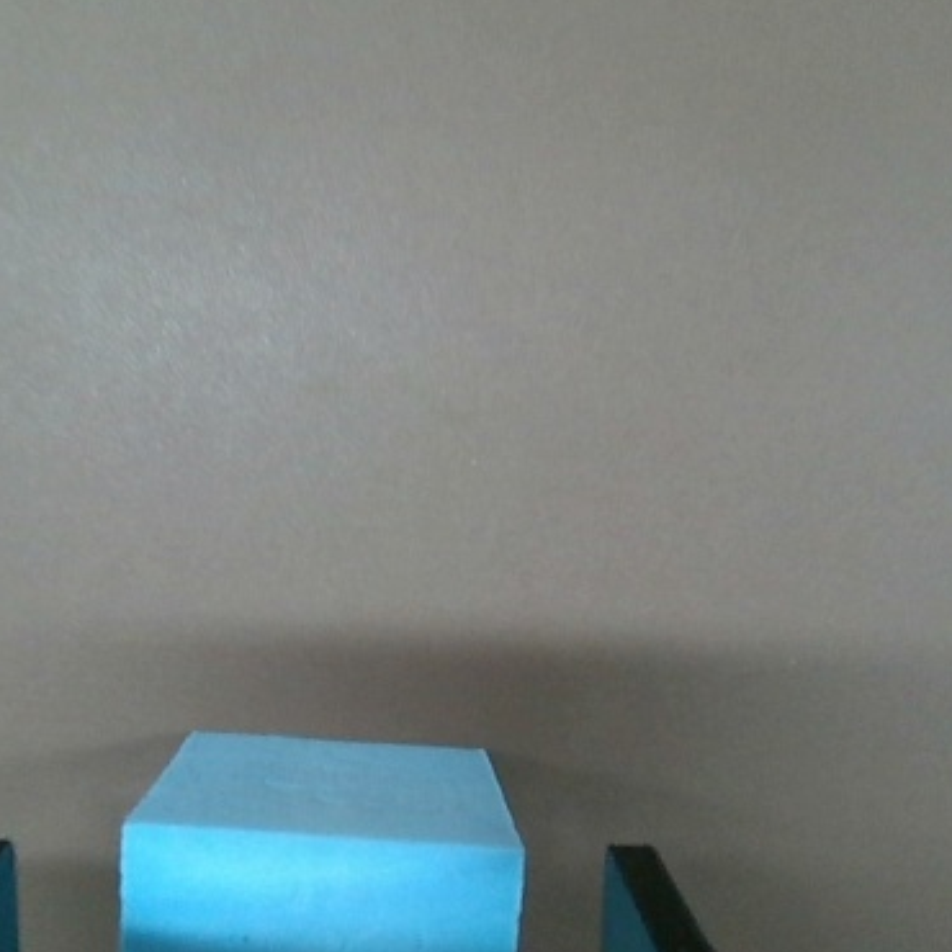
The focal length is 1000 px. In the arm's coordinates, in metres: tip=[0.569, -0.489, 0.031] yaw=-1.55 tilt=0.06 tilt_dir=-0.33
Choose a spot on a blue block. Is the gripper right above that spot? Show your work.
Blue block: pixel (320, 888)
Spot straight below the gripper: (313, 864)
Gap right in the image ≈ 0.002 m
Gap up in the image ≈ 0.005 m (as if seen from straight overhead; perspective puts the point's pixel below the landing spot)
Image right, in the arm's axes = (cos(yaw), sin(yaw)) = (cos(-1.55), sin(-1.55)) = (0.021, -1.000)
Image up, in the arm's axes = (-sin(yaw), cos(yaw)) = (1.000, 0.021)
Move = gap right · image right + gap up · image up = 0.002 · (0.021, -1.000) + 0.005 · (1.000, 0.021) = (0.005, -0.002) m
New position = tip + move = (0.569, -0.489) + (0.005, -0.002) = (0.574, -0.491) m
Distance to move = √(0.005² + (-0.002)²) = 0.005 m
Lined up (within 0.02 m)? 0.005 < 0.02, so yes
